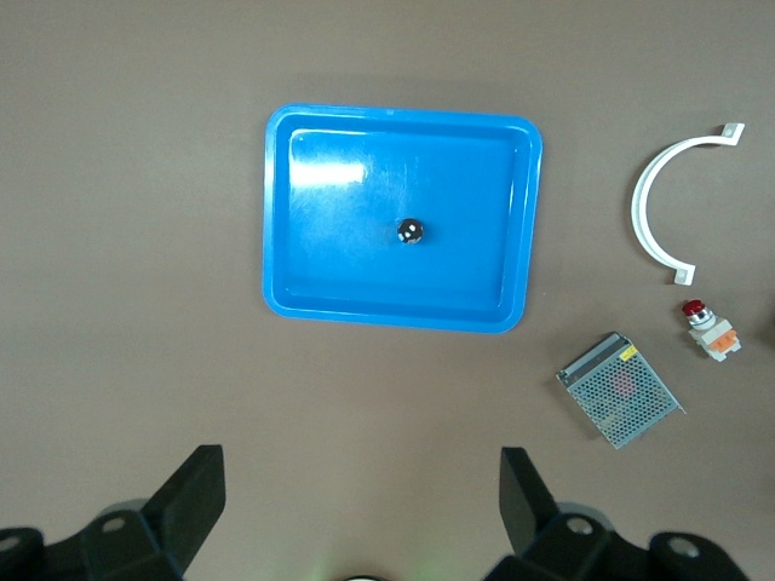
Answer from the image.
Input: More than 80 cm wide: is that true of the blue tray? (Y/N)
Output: N
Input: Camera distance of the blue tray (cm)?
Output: 59.8 cm
